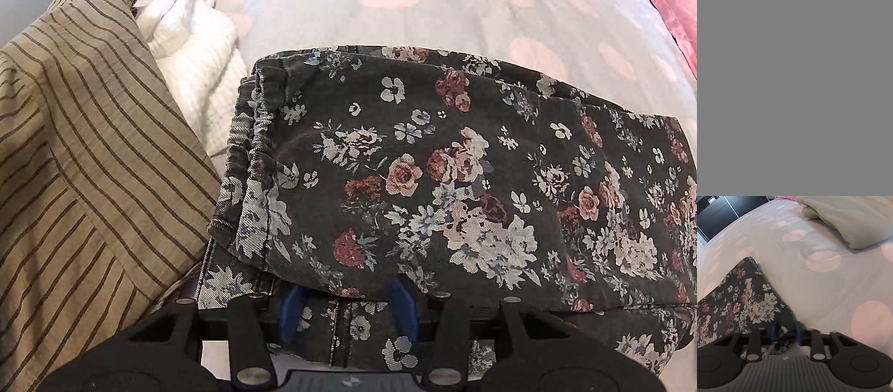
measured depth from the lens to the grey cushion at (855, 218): 18.0 centimeters
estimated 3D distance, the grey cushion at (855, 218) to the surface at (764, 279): 23.8 centimeters
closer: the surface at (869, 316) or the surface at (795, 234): the surface at (869, 316)
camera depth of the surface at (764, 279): 19.6 centimeters
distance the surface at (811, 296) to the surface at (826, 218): 19.2 centimeters
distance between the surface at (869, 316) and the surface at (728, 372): 17.1 centimeters
